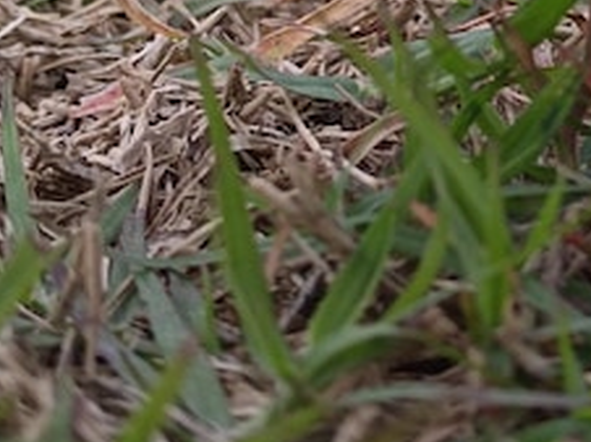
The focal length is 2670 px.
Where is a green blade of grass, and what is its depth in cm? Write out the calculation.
Location: (241, 239)
Endpoints: (194, 43), (275, 377)
Apparent span = sqrt((275 - 194)**2 + (377 - 43)**2) = 344 px
Actual span ~ 3.7 cm
Depth = focal length * actual span / apparent span = 2670 * 3.7 / 344 = 28.7 cm
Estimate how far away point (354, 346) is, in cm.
28.0
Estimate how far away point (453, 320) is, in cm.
29.2
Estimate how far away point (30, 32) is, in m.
0.36
